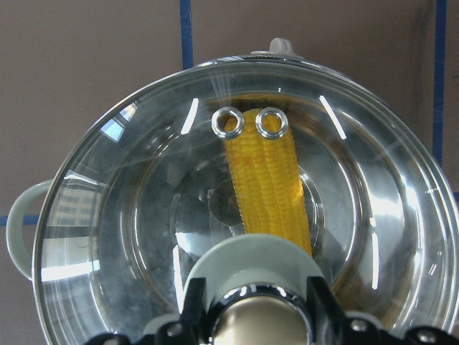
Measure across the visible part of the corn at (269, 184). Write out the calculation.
True size: about 4.8 cm
Opposite edges: (234, 192), (300, 178)
Apparent size = sqrt((300 - 234)^2 + (192 - 178)^2) = 67 px
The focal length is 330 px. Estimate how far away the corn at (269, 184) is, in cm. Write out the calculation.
Distance = focal length * true size / apparent size = 330 * 4.8 / 67 = 23.6 cm
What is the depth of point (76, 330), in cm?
19.7
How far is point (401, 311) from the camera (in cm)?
21.6
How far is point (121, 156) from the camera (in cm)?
22.4
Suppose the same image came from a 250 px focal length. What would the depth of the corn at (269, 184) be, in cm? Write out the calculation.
Distance = focal length * true size / apparent size = 250 * 4.8 / 67 = 17.9 cm
